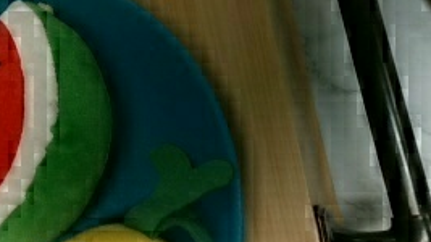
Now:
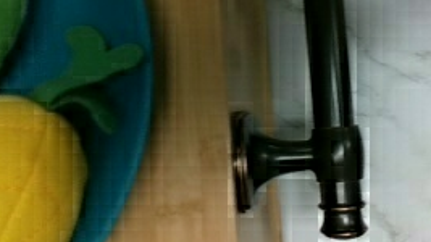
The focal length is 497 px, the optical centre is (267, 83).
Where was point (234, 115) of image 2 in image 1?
[316, 214]
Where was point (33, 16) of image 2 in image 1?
[115, 142]
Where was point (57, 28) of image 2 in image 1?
[140, 150]
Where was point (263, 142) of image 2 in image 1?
[348, 237]
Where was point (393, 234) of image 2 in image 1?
out of view
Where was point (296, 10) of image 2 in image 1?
[344, 91]
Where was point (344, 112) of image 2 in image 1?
[421, 197]
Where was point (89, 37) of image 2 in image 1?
[173, 157]
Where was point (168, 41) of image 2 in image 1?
[247, 150]
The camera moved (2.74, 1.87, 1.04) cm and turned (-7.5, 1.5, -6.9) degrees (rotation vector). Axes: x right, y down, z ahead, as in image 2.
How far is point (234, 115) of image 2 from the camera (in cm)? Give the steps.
Match in image 1: (316, 214)
Lens distortion: small
Without the rotation = (316, 214) rotated by (7.5, -1.5, 6.9) degrees = (290, 150)
Shift in x = 290 - 234 = 56 px
Pixels from centre = 290 - 267 = 23 px
Depth = (focal length × move right - pixels from centre × move ahead) / shift = (497 × 2.74 - 23 × 1.04) / 56 = (1361.78 - 23.92) / 56 = 1337.86 / 56 = 23.9 cm
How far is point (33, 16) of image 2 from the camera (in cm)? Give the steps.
Match in image 1: (115, 142)
Lens distortion: small
Without the rotation = (115, 142) rotated by (7.5, -1.5, 6.9) degrees = (99, 58)
Shift in x = 99 - 33 = 66 px
Pixels from centre = 99 - 267 = -168 px
Depth = (focal length × move right - pixels from centre × move ahead) / shift = (497 × 2.74 - (-168) × 1.04) / 66 = (1361.78 - (-174.72)) / 66 = 1536.5 / 66 = 23.3 cm
